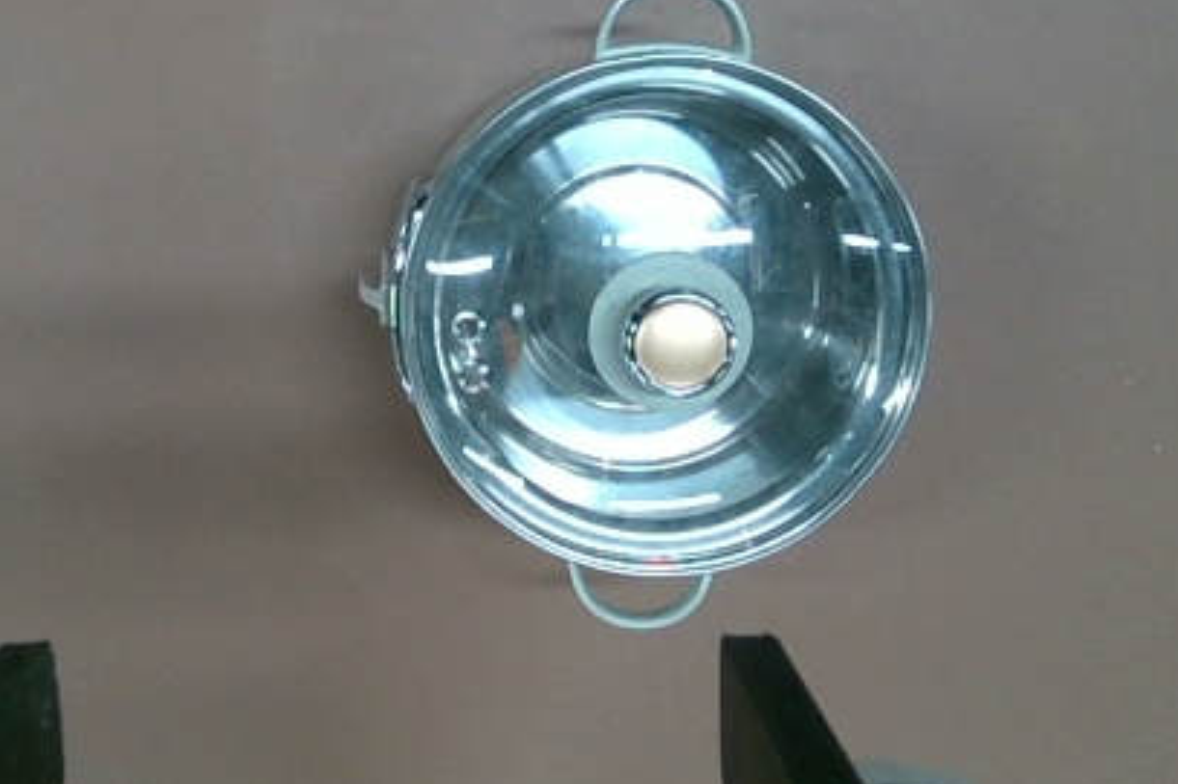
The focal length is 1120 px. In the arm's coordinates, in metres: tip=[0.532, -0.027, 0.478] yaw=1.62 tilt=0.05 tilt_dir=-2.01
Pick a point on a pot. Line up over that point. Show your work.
Pot: pixel (646, 296)
Going straight down, the gripper lands at: (473, 298)
Error right in the image ~ 0.076 m
Error up in the image ~ 0.012 m
Image right, in the arm's axes = (cos(yaw), sin(yaw)) = (cos(1.62), sin(1.62)) = (-0.049, 0.999)
Image up, in the arm's axes = (-sin(yaw), cos(yaw)) = (-0.999, -0.049)
Move = error right * image right + error up * image up = 0.076 * (-0.049, 0.999) + 0.012 * (-0.999, -0.049) = (-0.016, 0.075) m
New position = tip + move = (0.532, -0.027) + (-0.016, 0.075) = (0.516, 0.048) m
Distance to move = sqrt((-0.016)**2 + 0.075**2) = 0.077 m
Lined up before the move (within 0.02 m)? 0.077 >= 0.02, so no
